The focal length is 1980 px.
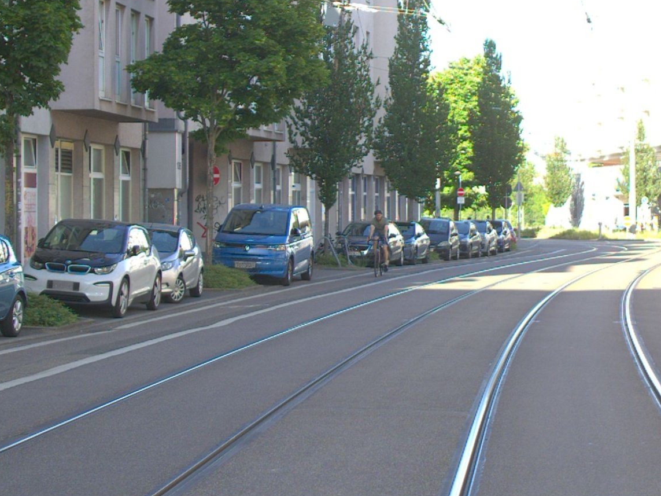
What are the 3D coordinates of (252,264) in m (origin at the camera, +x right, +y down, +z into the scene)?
(-1.77, 0.38, 45.00)

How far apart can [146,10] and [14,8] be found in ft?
53.2

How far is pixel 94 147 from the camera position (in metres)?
45.6

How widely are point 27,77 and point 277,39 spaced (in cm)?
1370

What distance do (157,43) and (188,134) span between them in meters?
6.17

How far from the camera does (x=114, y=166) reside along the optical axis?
48.1 meters

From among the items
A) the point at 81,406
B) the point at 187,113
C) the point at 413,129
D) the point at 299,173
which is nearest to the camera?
the point at 81,406

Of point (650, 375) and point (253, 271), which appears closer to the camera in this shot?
point (650, 375)

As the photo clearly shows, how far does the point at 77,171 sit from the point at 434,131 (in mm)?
29781

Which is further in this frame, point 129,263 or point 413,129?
point 413,129

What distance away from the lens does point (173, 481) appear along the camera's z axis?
1151 centimetres

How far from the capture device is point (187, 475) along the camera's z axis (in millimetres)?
11632

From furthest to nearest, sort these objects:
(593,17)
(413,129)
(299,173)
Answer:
(413,129) → (299,173) → (593,17)

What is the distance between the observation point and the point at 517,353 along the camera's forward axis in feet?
71.7

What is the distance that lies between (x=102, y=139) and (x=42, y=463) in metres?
33.6

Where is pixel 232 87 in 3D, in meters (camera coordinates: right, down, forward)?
(-2.21, -3.61, 44.81)

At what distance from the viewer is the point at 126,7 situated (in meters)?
44.1

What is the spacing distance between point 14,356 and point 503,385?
697cm

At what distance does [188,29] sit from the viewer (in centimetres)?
5280

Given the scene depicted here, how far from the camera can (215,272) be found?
40313mm

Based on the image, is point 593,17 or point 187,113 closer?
point 593,17

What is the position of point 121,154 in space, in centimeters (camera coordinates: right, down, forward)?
(-511, -226, 4838)

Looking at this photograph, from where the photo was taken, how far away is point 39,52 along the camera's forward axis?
98.2ft
